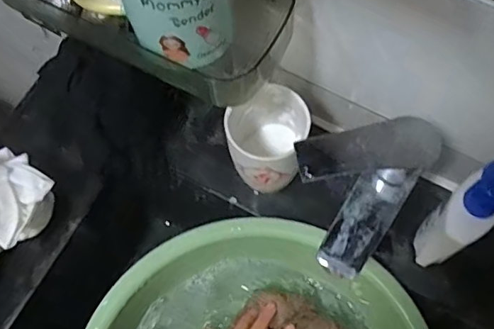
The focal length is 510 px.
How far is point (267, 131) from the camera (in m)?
0.459
